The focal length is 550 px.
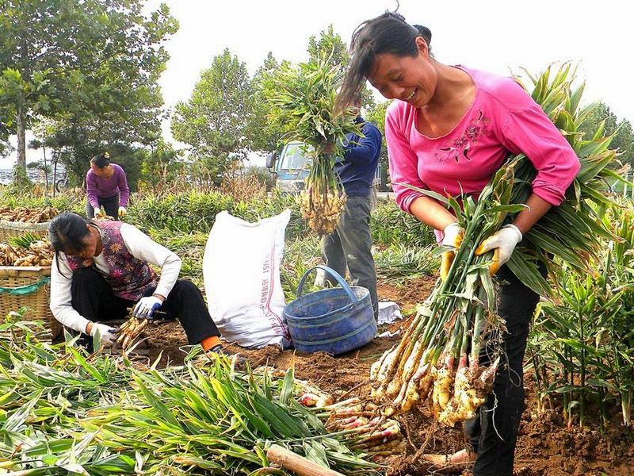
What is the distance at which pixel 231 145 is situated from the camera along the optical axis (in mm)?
26516

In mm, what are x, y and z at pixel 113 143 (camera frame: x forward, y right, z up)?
(21375, -7850, 3627)

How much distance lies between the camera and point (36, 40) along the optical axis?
16.5 meters

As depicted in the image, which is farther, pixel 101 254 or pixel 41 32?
pixel 41 32

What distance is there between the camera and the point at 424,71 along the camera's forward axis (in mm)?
1720

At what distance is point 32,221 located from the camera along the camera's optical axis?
5656 mm

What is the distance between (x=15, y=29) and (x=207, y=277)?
15.5m

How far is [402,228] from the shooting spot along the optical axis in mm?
7551

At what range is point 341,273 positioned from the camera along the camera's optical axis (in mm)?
4469

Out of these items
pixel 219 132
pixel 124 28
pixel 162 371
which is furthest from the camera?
pixel 219 132

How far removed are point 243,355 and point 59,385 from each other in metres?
1.53

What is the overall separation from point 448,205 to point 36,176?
2036 cm

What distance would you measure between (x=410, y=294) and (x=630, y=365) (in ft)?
10.2

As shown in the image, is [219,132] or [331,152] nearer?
[331,152]

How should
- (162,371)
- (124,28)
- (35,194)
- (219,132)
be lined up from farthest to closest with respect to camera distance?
(219,132) > (124,28) > (35,194) > (162,371)

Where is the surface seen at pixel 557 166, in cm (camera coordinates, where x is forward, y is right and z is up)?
(164, 71, 21)

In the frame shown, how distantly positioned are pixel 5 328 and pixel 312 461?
2000 mm

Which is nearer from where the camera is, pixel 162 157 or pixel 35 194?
pixel 35 194

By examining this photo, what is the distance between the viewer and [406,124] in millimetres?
1934

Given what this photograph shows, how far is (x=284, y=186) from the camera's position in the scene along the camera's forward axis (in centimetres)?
1082

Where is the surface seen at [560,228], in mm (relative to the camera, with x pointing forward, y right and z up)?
(1812, 798, 32)

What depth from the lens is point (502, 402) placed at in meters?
1.71

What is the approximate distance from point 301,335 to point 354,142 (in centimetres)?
139
